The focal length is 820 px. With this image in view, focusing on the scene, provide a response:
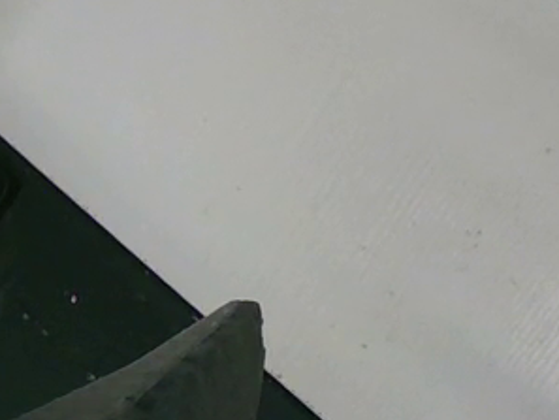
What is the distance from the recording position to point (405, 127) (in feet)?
1.371

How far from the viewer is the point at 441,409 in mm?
382

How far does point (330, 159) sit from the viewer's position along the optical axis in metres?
0.433

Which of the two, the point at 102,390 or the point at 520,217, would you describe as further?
the point at 520,217

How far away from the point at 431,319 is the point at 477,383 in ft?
0.125

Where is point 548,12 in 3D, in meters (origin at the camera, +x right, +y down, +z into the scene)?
(0.137, -0.101, 0.397)

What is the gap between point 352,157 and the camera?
42.8 centimetres

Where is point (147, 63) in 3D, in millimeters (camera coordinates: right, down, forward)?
(-72, -85, 494)

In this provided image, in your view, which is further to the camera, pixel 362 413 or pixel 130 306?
pixel 130 306

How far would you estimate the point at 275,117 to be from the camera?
452mm

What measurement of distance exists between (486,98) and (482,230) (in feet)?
0.223

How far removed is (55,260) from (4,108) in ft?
0.342

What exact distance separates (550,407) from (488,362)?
36 mm

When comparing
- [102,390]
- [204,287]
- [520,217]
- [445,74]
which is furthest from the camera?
[204,287]

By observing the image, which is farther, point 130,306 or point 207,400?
point 130,306

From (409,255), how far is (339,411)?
0.085 m

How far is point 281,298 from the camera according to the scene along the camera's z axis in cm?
43.0

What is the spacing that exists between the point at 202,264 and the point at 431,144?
140 mm

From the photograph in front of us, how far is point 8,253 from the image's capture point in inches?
20.01

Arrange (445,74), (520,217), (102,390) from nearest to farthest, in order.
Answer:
(102,390)
(520,217)
(445,74)

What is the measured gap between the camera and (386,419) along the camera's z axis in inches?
15.47

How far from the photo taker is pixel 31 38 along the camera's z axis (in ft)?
1.752

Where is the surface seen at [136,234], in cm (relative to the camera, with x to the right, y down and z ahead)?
(-7.5, 1.4, 47.4)
